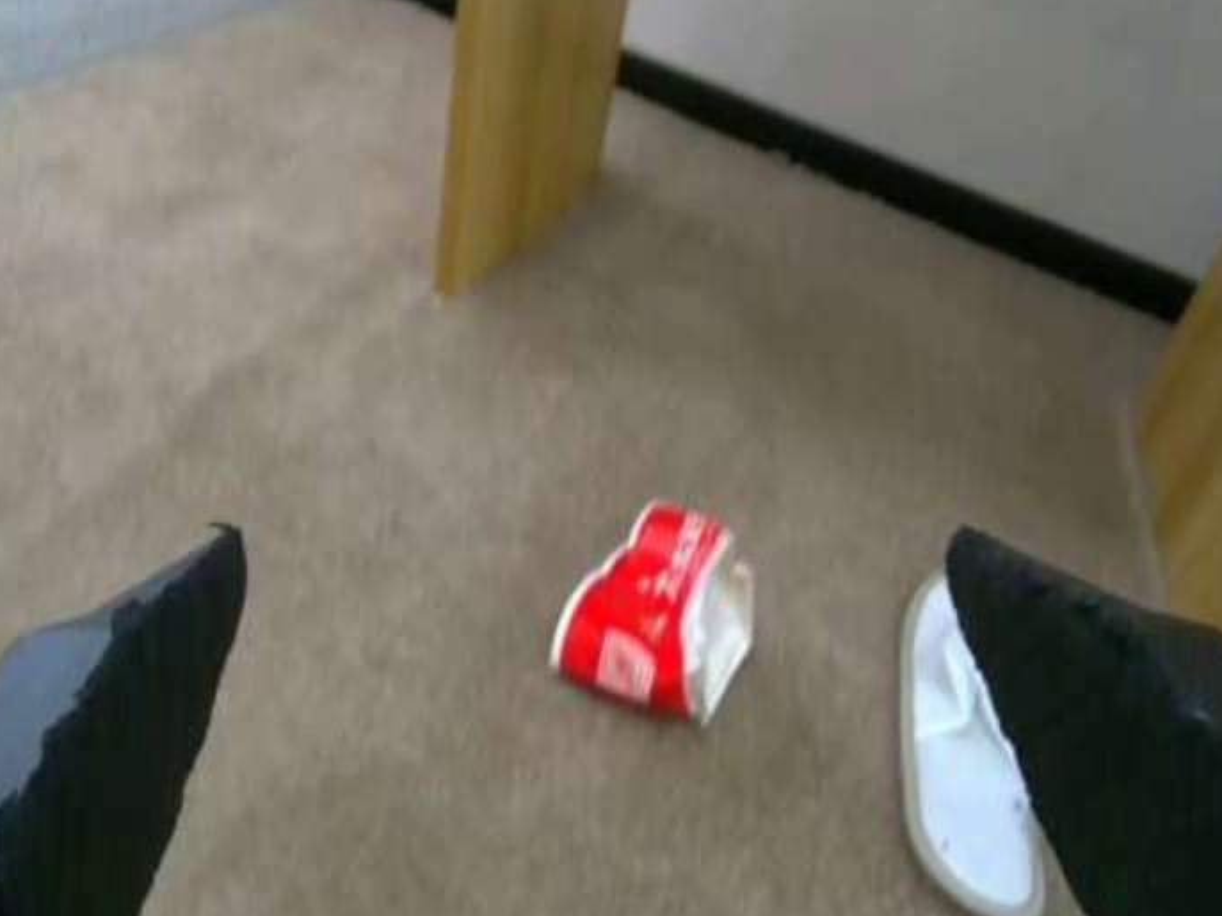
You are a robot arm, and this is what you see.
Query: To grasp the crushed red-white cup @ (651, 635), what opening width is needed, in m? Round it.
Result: 0.11 metres
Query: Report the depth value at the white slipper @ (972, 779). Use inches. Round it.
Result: 21 inches
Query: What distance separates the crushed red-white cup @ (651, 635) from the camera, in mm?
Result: 547 millimetres
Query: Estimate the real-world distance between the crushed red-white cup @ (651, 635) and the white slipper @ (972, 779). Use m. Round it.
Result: 0.21 metres
